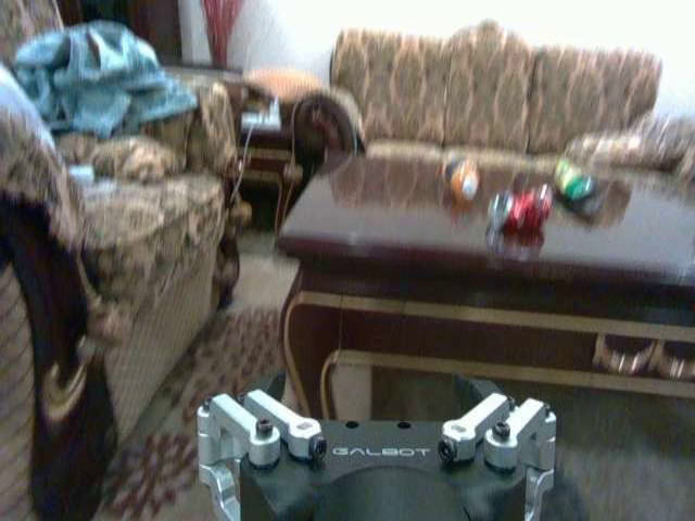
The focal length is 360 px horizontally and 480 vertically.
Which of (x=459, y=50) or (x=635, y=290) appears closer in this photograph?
(x=635, y=290)

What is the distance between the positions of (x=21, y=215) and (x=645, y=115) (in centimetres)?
281.5

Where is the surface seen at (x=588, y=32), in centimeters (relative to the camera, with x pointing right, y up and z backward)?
(155.7, 113.5, -232.6)

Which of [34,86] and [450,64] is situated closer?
[34,86]

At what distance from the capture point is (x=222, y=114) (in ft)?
4.154

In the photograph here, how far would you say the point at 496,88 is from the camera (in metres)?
2.158

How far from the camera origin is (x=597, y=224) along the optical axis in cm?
76.0

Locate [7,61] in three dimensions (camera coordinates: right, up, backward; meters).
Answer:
(-1.038, 0.447, -1.061)

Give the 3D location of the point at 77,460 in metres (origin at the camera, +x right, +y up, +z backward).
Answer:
(-0.545, -0.298, -0.691)

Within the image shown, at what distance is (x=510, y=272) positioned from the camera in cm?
59.7

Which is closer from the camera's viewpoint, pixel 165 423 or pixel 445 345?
pixel 445 345

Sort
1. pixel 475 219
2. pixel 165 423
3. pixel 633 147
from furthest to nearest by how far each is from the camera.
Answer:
pixel 633 147 → pixel 165 423 → pixel 475 219

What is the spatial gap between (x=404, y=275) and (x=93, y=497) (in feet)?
2.452

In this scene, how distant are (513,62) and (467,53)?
0.914 ft

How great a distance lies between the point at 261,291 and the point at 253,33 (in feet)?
5.167

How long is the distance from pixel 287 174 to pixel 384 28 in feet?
3.869

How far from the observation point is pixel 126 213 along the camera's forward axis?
0.830m

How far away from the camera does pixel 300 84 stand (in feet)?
6.957

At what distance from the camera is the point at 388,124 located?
7.182 ft

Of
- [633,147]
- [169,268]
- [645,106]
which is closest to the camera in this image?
[169,268]

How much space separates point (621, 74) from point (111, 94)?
2.587 meters

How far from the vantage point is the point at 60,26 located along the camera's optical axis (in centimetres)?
128.3

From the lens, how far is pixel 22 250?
0.557 m
